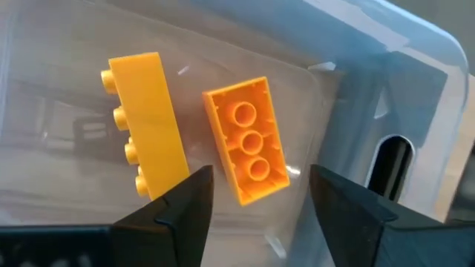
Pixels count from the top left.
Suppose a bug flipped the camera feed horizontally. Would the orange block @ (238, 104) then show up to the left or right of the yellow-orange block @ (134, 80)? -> left
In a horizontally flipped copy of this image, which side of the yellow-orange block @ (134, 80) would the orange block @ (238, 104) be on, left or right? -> left
